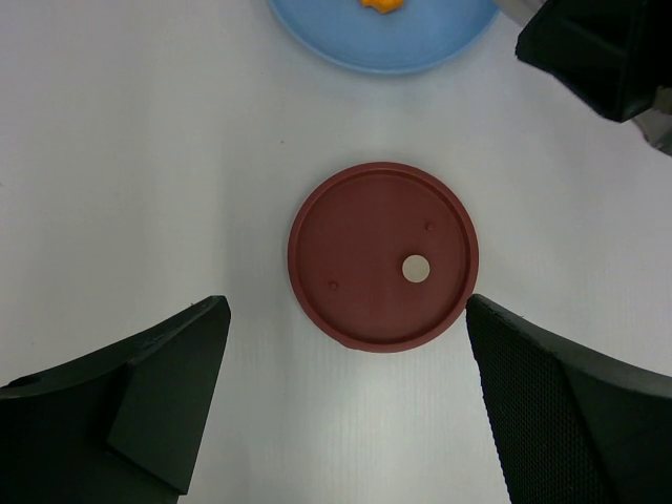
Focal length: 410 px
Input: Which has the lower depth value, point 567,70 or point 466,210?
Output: point 567,70
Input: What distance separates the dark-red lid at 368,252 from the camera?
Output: Close to 32 centimetres.
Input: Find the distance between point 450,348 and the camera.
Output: The depth is 32 centimetres.
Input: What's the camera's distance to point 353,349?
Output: Point 353,349 sits about 32 centimetres away.
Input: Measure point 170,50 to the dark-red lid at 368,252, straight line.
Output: roughly 23 centimetres
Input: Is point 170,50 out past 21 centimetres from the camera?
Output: Yes.
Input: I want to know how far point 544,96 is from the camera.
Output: Depth: 33 centimetres.
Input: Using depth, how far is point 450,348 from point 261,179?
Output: Straight line: 20 centimetres.
